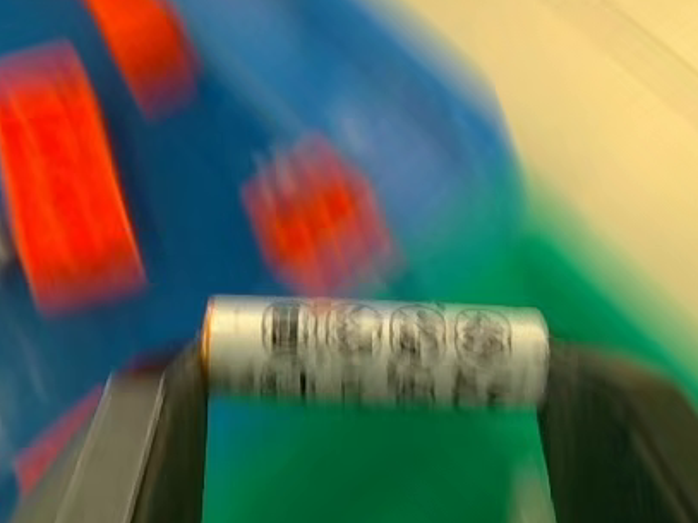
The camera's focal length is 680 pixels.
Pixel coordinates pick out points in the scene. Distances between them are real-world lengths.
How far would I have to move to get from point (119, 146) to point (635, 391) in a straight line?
6.1 in
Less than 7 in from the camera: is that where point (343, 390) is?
Yes
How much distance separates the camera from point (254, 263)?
7.0 in
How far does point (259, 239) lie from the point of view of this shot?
7.1 in
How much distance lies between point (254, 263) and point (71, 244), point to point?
1.9 in
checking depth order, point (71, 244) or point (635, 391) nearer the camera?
Point (635, 391)
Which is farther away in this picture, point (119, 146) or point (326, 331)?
Point (119, 146)
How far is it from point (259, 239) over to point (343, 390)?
3.7 in
